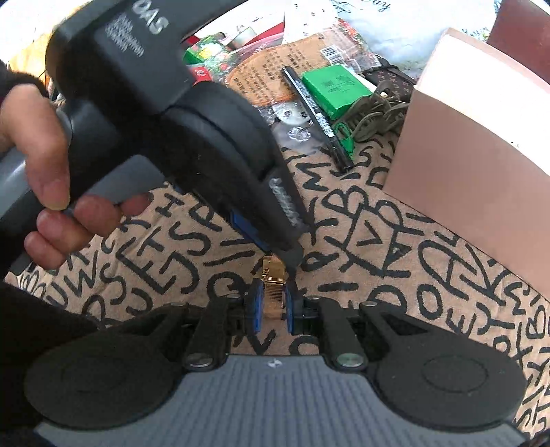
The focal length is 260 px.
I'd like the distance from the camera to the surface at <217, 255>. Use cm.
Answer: Somewhere near 20.4 centimetres.
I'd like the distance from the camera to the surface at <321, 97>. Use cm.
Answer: Somewhere near 24.8 centimetres.
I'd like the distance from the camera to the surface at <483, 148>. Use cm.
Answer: Somewhere near 12.4 centimetres.
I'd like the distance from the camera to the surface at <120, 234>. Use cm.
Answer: Somewhere near 21.6 centimetres.
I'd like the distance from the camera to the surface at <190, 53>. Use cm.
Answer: Somewhere near 26.4 centimetres.
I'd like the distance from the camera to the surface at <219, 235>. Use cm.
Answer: Somewhere near 21.4 centimetres.
